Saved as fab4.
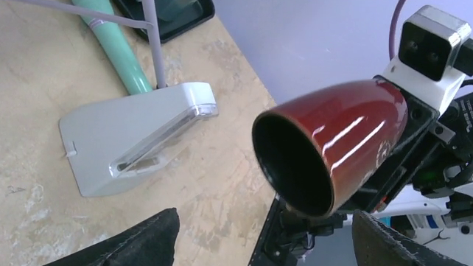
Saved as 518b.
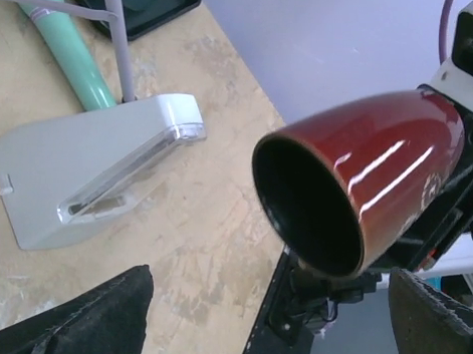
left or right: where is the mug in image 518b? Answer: right
